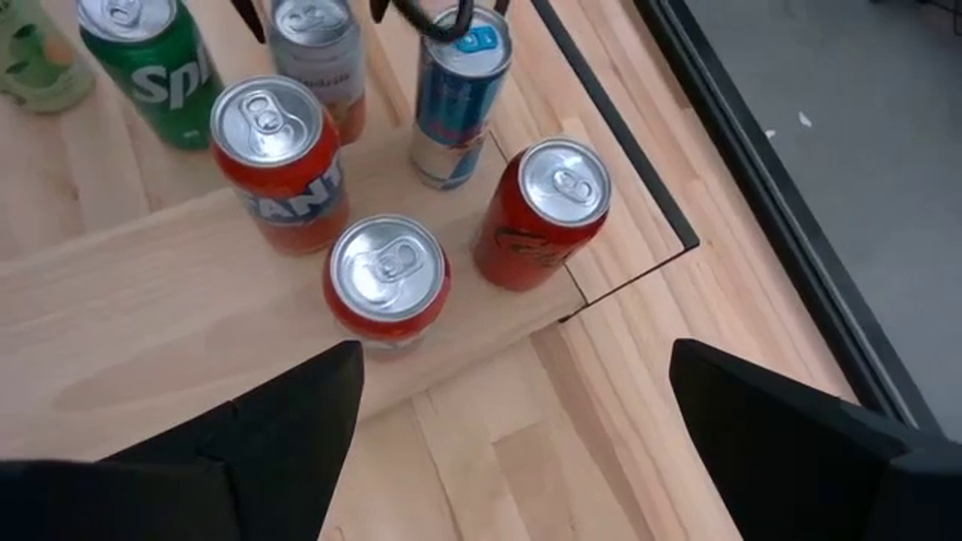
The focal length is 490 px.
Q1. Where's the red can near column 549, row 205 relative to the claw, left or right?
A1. I'd say right.

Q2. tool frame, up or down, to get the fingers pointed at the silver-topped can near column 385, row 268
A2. For pointing at the silver-topped can near column 385, row 268, the required vertical shift in the tool frame is down.

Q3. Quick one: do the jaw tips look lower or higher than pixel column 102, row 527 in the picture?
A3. The jaw tips are higher in the picture.

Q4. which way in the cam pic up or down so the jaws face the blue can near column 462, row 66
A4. Go up.

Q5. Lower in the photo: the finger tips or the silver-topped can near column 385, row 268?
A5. The finger tips are lower in the photo.

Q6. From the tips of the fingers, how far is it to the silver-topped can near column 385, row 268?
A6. The fingertips are 142 millimeters from the silver-topped can near column 385, row 268.

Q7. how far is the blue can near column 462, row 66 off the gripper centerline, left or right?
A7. Best guess: 20 millimeters to the left.

